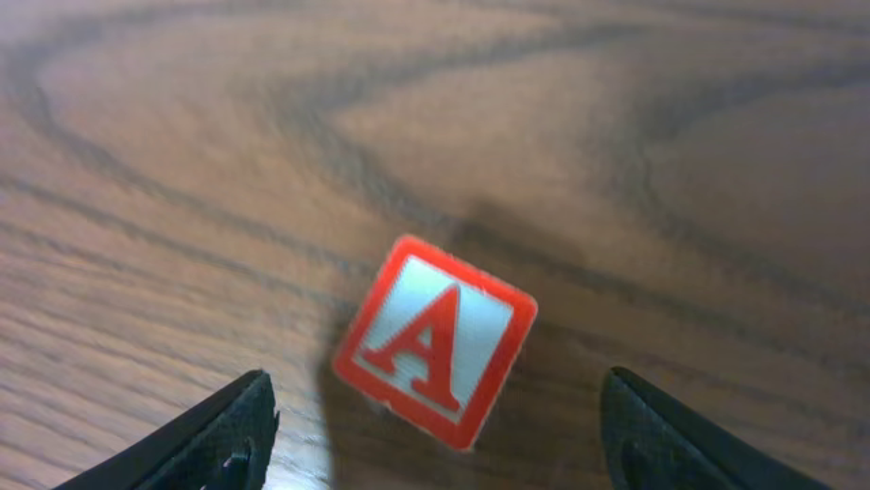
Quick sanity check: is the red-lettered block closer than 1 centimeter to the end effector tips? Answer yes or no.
No.

